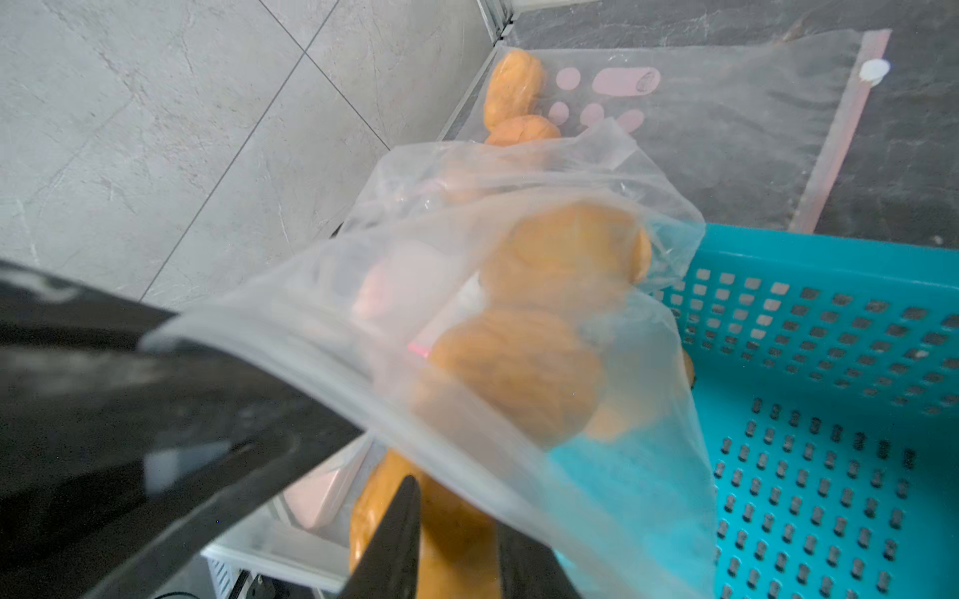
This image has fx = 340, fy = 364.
Q1. Fingertips to the potato at (456, 552), what's the distance in inches? Just the number.
A1. 0.6

